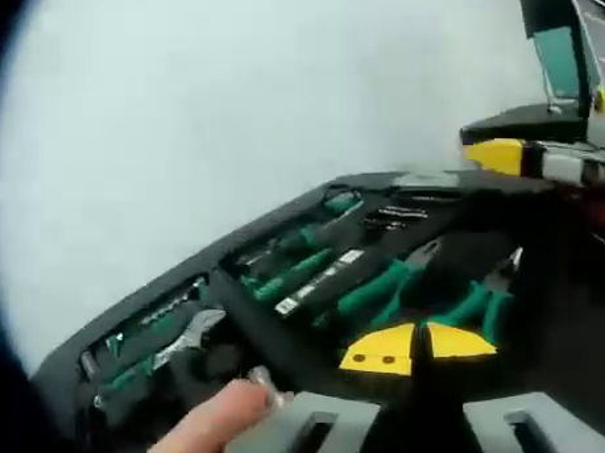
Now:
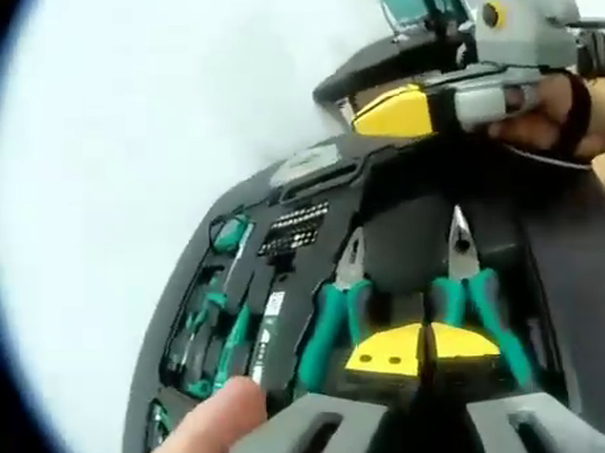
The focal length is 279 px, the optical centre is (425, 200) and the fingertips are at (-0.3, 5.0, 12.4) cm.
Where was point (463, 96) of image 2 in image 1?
[550, 157]
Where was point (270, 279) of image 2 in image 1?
[357, 241]
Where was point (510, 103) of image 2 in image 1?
[585, 175]
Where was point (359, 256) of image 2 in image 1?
[432, 252]
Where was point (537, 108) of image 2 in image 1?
out of view
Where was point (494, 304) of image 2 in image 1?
[498, 317]
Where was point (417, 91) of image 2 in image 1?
[518, 142]
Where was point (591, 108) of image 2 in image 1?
out of view
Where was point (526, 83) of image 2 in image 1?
[602, 163]
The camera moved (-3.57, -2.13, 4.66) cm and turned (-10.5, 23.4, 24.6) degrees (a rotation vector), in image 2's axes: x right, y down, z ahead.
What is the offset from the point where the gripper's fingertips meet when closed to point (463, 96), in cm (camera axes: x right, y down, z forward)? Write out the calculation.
Match in image 1: (550, 157)
Lens distortion: too large to triangulate
Depth ≈ 16.7 cm
Right of the camera ≈ 2.4 cm
Down from the camera ≈ -6.6 cm
From the fingertips = (right, down, depth) − fingertips = (2.4, -6.6, 16.7) − (-0.3, 5.0, 12.4) = (2.7, -11.6, 4.3) cm
Between the fingers? no
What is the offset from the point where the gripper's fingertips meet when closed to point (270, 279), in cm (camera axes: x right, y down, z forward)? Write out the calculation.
Match in image 1: (357, 241)
Lens distortion: too large to triangulate
Depth ≈ 20.5 cm
Right of the camera ≈ -13.2 cm
Down from the camera ≈ 6.8 cm
From the fingertips = (right, down, depth) − fingertips = (-13.2, 6.8, 20.5) − (-0.3, 5.0, 12.4) = (-12.9, 1.8, 8.1) cm
Between the fingers? no
